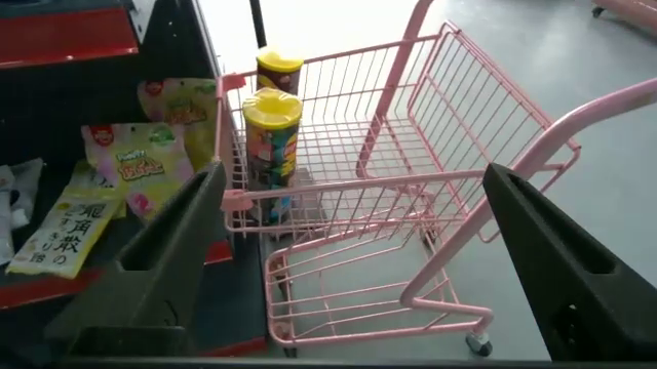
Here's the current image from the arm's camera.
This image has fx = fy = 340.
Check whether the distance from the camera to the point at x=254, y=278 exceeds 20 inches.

Yes.

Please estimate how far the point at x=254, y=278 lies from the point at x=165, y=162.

Straight line: 20.7 inches.

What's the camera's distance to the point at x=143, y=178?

22.9 inches.

